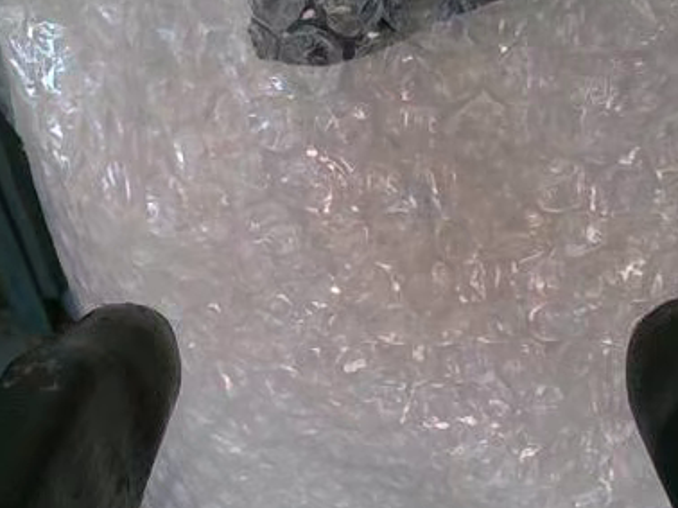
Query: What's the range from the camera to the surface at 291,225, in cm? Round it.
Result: 16 cm
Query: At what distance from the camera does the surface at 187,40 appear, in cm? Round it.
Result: 15 cm
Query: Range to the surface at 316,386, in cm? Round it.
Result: 18 cm
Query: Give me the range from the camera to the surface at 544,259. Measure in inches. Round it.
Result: 6 in
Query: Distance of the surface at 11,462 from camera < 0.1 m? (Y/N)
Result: Y
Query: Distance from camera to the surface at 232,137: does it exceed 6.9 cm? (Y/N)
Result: Y
